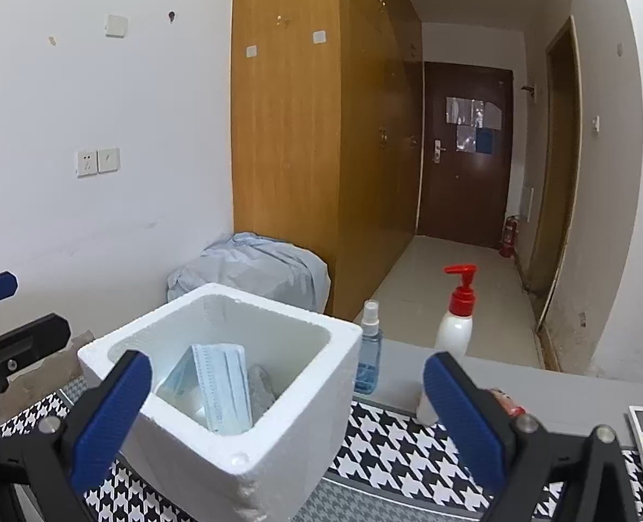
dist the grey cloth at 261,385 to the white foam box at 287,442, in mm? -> approximately 135 millimetres
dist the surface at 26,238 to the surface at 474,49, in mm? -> approximately 4089 millimetres
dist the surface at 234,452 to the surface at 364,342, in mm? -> approximately 263 millimetres
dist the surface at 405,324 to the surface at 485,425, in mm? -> approximately 1997 millimetres
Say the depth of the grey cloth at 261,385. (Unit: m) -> approximately 0.303 metres
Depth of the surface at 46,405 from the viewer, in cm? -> approximately 30.3 centimetres
